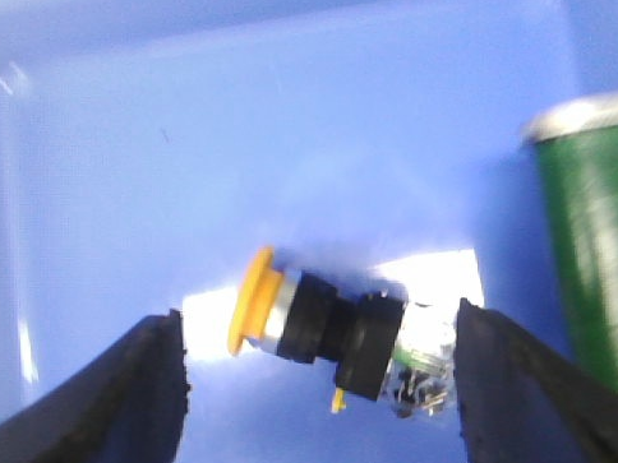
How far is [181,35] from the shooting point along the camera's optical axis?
0.242 m

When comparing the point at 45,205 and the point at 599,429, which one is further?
the point at 45,205

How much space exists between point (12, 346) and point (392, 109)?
6.89 inches

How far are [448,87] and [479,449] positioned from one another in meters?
0.165

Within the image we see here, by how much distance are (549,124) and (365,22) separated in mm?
97

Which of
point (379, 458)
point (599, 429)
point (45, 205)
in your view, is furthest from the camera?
point (45, 205)

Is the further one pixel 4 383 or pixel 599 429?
pixel 4 383

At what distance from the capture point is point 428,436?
232 millimetres

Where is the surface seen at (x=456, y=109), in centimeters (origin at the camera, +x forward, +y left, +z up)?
(24.1, -5.7, 4.8)

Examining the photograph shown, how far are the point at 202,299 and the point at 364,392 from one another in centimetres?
7.6

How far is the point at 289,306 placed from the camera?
8.25 inches

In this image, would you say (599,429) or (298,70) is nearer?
(599,429)

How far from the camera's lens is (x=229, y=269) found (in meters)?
0.247

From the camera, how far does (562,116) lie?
0.174 metres

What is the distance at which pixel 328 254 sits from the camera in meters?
0.244

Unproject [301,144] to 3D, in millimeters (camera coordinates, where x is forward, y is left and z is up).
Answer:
(248, 3, 35)

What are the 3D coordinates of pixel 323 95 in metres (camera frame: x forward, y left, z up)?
(0.248, -0.006, 0.055)

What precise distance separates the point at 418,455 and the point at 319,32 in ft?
0.540

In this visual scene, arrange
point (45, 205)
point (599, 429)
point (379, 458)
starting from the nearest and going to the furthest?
point (599, 429) < point (379, 458) < point (45, 205)

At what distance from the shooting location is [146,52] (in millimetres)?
247

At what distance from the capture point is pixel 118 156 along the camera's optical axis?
9.98 inches

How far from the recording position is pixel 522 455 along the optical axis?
0.301ft

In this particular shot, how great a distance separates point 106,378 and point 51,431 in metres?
0.015
